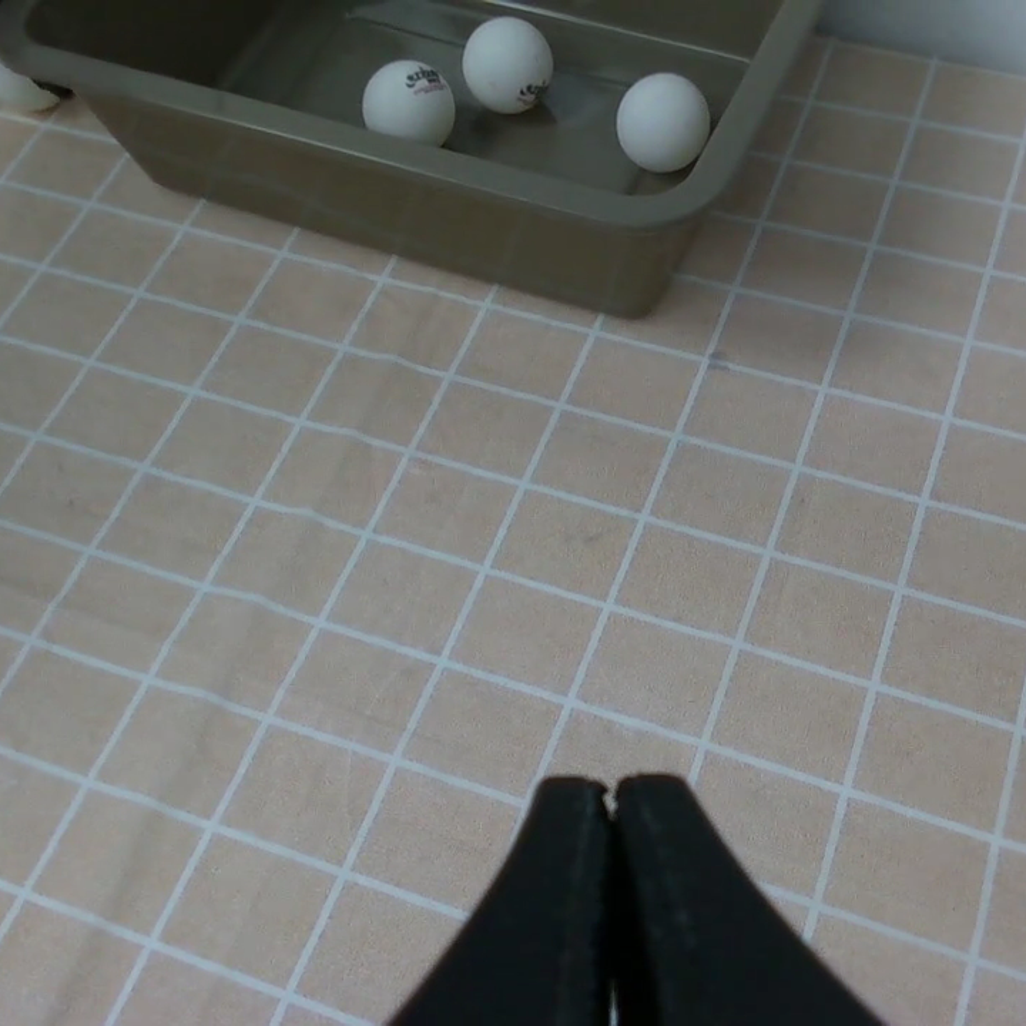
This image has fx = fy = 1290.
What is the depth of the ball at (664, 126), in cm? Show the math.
Actual size ≈ 4.0 cm
Edges: (664, 73), (664, 173)
Size in the image = 173 − 73 = 100 px
Depth = focal length × actual size / size in the image = 1290 × 4.0 / 100 = 51.6 cm
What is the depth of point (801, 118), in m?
0.582
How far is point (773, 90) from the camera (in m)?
0.462
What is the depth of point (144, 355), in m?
0.530
